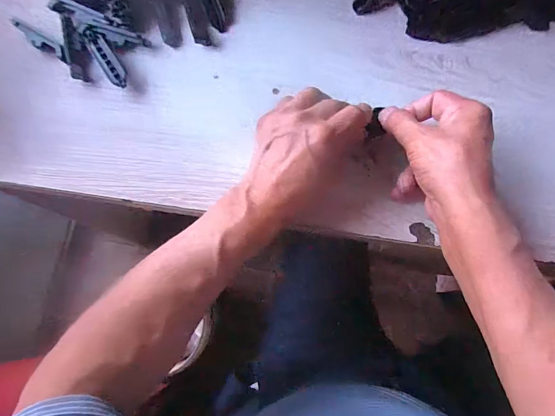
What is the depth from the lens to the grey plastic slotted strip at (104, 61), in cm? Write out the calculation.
Edges: (85, 27), (125, 87)
True span across the view ≈ 7.5 cm
Apparent span = √((125 − 85)² + (87 − 27)²) = 72 px
Focal length ≈ 360 px
Distance from the camera = focal length × true span / apparent span = 360 × 7.5 / 72 = 37.5 cm
